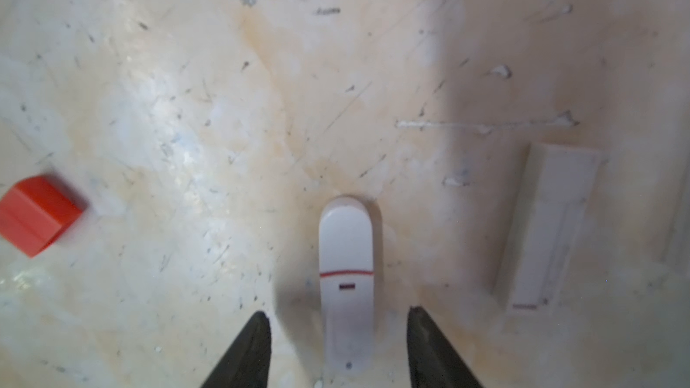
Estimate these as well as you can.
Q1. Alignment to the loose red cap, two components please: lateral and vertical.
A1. left 88 millimetres, then up 37 millimetres

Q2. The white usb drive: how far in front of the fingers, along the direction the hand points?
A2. about 11 millimetres

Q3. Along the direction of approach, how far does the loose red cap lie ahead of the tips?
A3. about 6 millimetres

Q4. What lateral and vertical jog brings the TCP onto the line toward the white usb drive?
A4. right 2 millimetres, then up 24 millimetres

